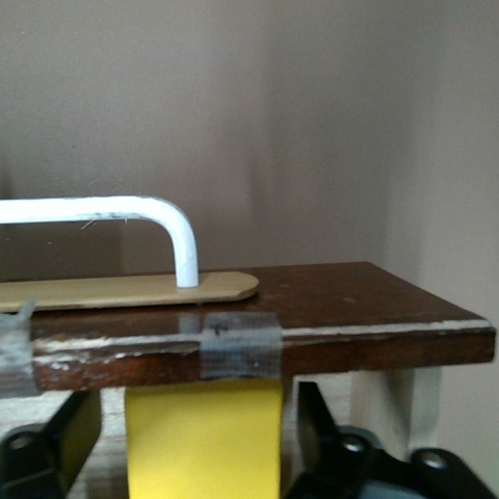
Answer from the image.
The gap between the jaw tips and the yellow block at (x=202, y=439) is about 3 cm.
